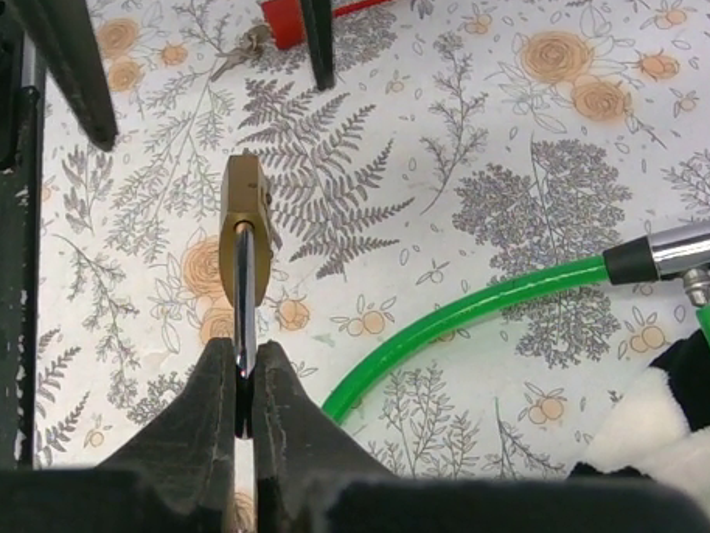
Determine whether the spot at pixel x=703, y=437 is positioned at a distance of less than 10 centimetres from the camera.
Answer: No.
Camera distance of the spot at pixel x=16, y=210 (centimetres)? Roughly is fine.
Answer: 42
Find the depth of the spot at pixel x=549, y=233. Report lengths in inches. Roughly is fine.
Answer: 15
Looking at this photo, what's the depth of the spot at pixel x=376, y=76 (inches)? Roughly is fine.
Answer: 17
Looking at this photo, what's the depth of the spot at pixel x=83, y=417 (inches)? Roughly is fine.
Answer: 14
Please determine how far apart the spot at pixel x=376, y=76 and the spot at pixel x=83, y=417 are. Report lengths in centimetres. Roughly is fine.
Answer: 27
